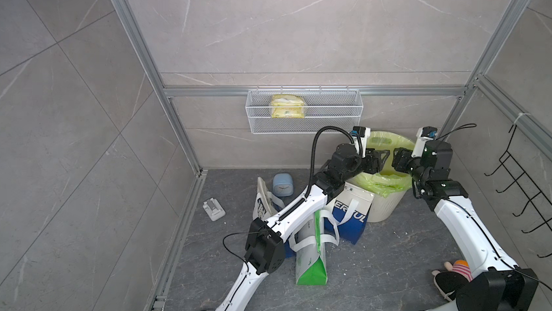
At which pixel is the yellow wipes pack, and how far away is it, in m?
(283, 106), 0.886 m
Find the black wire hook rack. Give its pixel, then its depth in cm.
(544, 207), 67.7 cm
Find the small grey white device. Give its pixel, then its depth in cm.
(212, 207), 105.8 cm
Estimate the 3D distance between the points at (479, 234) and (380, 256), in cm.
49.0
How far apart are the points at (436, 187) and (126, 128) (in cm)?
92.2
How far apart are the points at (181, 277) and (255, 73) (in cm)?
81.0
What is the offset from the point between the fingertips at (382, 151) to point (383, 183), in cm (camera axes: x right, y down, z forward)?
0.4, 10.7, 0.0
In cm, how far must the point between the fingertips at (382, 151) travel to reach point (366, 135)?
11.4
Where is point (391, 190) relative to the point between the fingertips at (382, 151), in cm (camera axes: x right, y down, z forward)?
3.6, 12.9, 1.5
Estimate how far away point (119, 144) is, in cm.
74.1
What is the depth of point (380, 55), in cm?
84.7
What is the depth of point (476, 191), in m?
0.929
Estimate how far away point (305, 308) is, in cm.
81.3
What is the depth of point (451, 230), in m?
0.532
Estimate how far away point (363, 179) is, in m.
0.834
